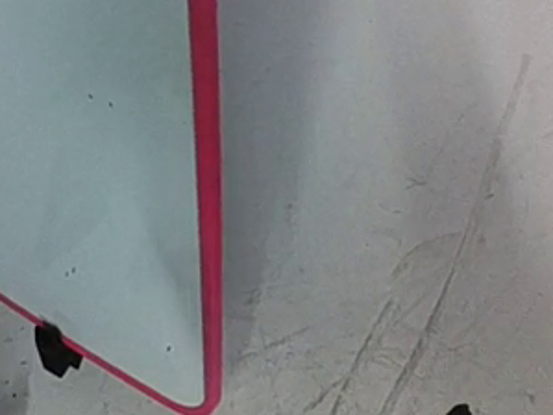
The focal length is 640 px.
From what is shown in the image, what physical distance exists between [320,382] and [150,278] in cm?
10.9

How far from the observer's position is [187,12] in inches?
6.16

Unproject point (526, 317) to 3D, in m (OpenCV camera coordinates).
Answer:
(0.116, 0.051, 0.278)

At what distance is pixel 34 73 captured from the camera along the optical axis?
0.666 feet

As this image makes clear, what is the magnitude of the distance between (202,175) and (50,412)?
21.0cm

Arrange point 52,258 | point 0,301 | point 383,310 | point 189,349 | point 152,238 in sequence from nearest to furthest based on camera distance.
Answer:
1. point 152,238
2. point 189,349
3. point 52,258
4. point 383,310
5. point 0,301

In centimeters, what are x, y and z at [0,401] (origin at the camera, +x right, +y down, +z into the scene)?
(-15.6, 11.6, 33.7)

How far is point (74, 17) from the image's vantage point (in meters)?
0.178

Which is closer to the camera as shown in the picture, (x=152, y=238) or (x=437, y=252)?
(x=152, y=238)

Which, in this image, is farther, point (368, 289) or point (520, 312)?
point (368, 289)

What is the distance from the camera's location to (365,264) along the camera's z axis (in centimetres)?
30.8

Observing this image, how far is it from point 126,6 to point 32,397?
252mm

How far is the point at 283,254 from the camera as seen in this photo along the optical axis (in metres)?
0.320

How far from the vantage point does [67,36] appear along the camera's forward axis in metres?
0.185

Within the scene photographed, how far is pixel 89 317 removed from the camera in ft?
0.908

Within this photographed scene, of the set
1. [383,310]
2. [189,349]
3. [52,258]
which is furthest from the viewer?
[383,310]

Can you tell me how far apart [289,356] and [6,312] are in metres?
0.174

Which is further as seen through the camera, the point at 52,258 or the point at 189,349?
the point at 52,258

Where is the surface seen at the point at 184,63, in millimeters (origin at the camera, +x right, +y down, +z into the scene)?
(-24, -38, 166)

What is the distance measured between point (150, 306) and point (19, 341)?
149mm

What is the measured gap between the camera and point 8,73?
0.211 metres

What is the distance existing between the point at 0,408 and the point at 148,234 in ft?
0.642

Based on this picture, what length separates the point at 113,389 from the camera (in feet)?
1.056
